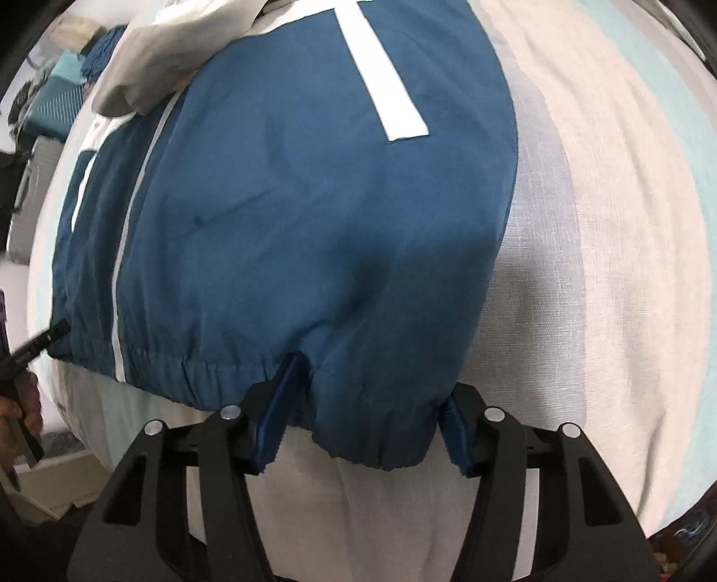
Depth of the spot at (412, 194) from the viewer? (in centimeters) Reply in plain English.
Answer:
The estimated depth of the spot at (412, 194) from the camera is 10 cm.
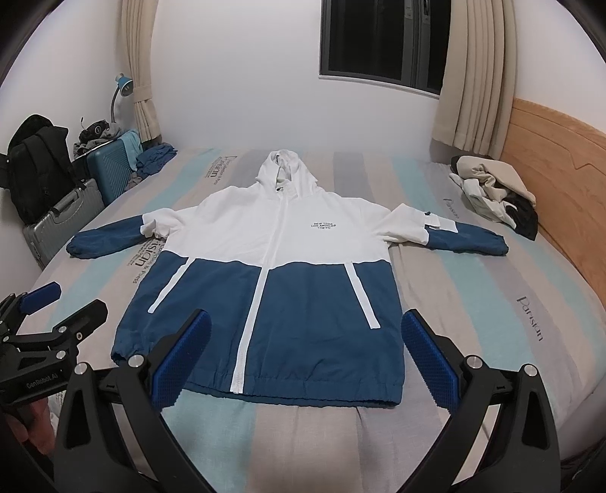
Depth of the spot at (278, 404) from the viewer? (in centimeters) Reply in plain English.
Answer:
The estimated depth of the spot at (278, 404) from the camera is 28 cm.
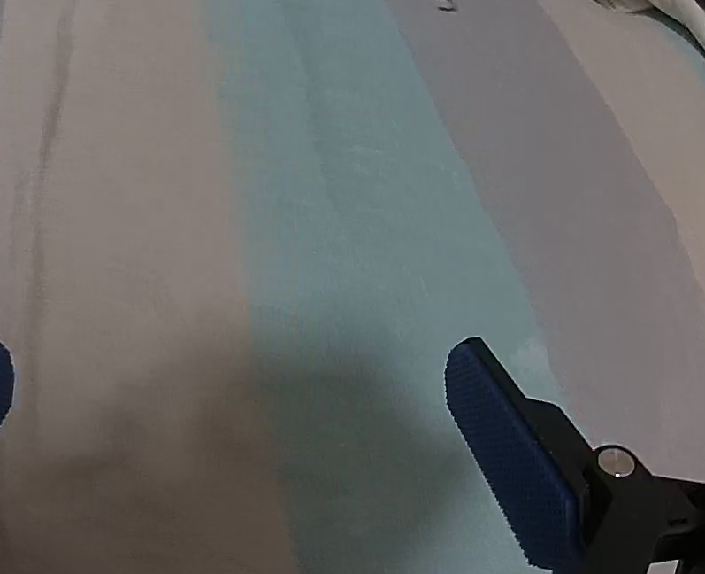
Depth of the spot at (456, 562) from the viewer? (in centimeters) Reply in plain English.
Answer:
The estimated depth of the spot at (456, 562) from the camera is 22 cm.
